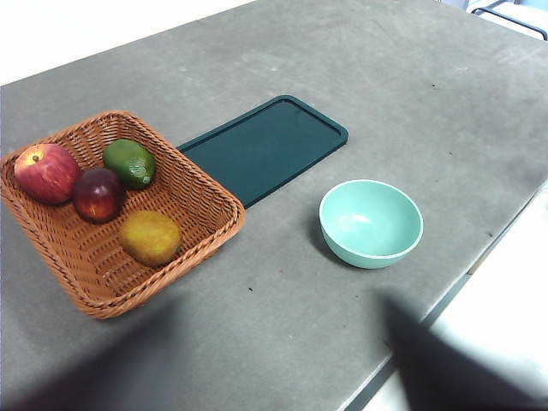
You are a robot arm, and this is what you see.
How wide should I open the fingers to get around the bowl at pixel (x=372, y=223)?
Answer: 121 mm.
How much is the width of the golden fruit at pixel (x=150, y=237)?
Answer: 67 mm.
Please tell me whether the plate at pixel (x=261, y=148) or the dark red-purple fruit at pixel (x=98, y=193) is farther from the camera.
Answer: The plate.
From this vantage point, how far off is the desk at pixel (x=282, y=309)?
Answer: 430 mm.
